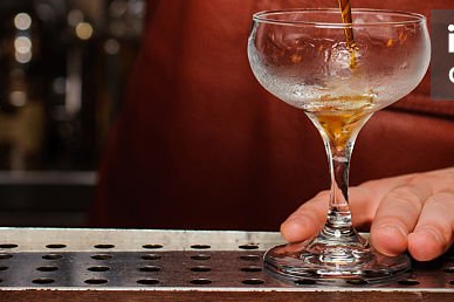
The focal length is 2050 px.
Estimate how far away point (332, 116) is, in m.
1.086
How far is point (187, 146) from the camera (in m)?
1.441
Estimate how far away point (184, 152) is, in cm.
144.5
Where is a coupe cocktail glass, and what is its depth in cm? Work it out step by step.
Location: (339, 114)
Endpoints: (334, 281), (339, 11)
Span in pixels = √((339 − 334)² + (281 − 11)²) = 270 px
True span ≈ 14.2 cm
Depth = focal length × true span ÷ span in pixels = 2050 × 14.2 ÷ 270 = 107.8 cm
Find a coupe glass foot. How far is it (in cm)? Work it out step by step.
Location: (334, 263)
Endpoints: (263, 260), (412, 267)
Span in pixels = √((412 − 263)² + (267 − 260)²) = 149 px
True span ≈ 7.7 cm
Depth = focal length × true span ÷ span in pixels = 2050 × 7.7 ÷ 149 = 105.9 cm
